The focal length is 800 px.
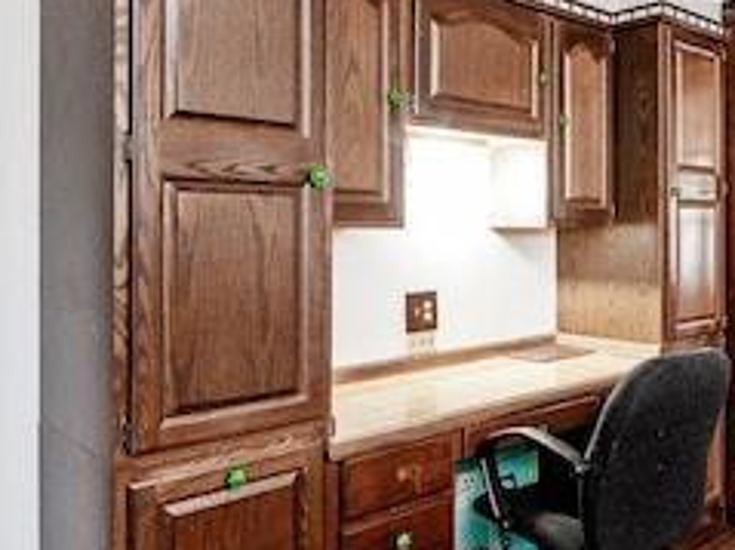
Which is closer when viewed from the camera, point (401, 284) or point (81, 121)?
point (81, 121)

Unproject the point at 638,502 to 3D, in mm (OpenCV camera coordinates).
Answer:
(730, 608, 2047)

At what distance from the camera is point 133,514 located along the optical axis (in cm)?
185

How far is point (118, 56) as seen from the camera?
179 centimetres

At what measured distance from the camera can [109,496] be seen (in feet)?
6.11

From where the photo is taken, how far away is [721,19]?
10.3 feet

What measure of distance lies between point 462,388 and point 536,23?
1.32 meters

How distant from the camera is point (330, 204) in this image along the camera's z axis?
2068 millimetres

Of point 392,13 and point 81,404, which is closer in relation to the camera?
point 81,404

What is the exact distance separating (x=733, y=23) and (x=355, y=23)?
69.5 inches

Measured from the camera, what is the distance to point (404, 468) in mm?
2216

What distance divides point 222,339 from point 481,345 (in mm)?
1453

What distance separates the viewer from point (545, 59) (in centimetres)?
279

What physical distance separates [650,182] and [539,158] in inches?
17.9

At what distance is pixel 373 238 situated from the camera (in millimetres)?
2829

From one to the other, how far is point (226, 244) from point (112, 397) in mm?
388

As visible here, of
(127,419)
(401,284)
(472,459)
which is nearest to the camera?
(127,419)

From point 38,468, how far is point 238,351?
0.69 meters

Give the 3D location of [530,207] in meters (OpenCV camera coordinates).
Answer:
(0.63, -0.26, 2.93)

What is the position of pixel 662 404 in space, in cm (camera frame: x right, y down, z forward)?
(77, 34, 197)

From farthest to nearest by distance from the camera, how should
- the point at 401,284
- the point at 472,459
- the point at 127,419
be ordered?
the point at 401,284
the point at 472,459
the point at 127,419

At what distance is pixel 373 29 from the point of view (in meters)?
2.36

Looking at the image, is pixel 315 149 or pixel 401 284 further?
pixel 401 284
